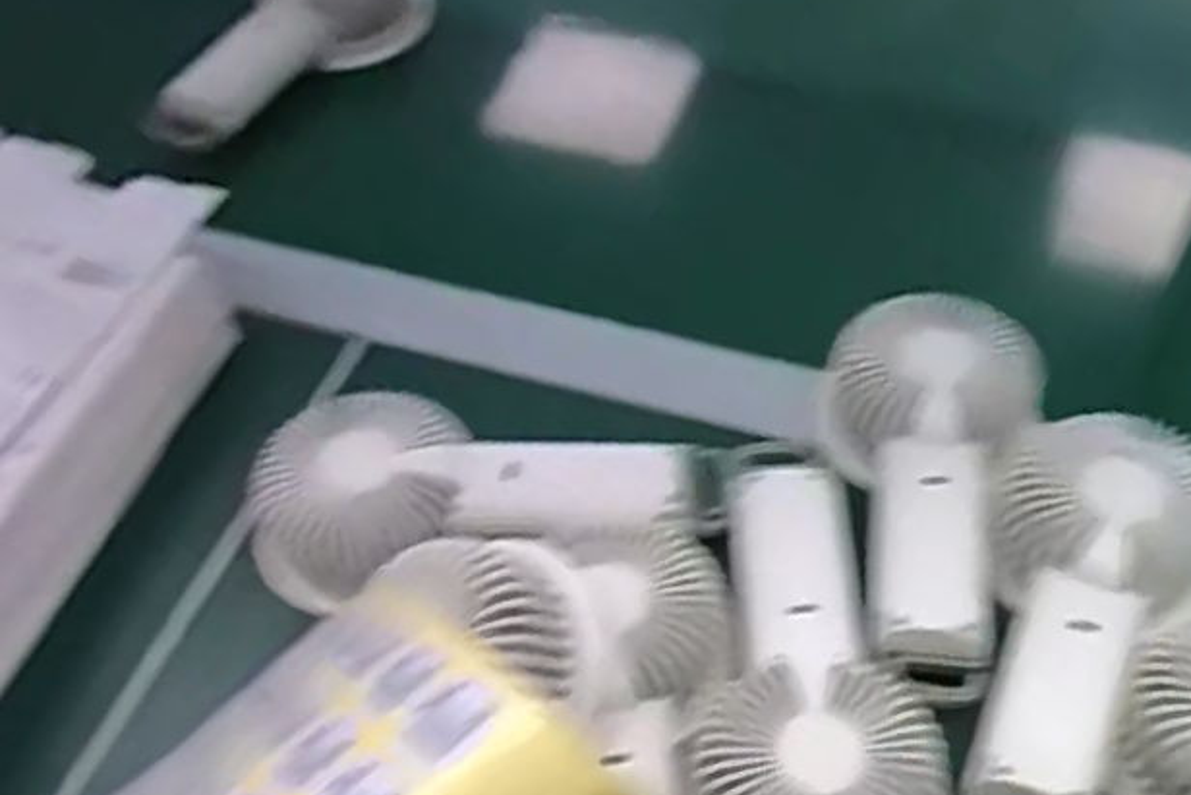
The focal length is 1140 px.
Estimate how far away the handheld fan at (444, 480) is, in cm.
46.3
